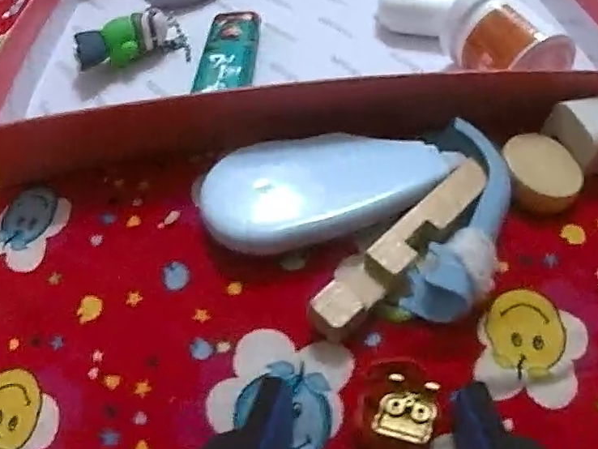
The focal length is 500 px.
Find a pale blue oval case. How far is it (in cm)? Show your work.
Location: (309, 194)
Opposite edges: (200, 215), (458, 155)
Span in pixels = √((458 − 200)² + (215 − 155)²) = 265 px
True span ≈ 8.4 cm
Depth = focal length × true span / span in pixels = 500 × 8.4 / 265 = 15.8 cm
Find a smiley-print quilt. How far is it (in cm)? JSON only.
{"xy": [10, 417], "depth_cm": 11.5}
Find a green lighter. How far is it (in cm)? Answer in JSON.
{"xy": [226, 50], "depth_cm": 18.6}
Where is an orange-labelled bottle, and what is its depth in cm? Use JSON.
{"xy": [500, 32], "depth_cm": 16.5}
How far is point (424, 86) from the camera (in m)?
0.158
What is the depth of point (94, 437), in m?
0.116
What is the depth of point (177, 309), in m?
0.139
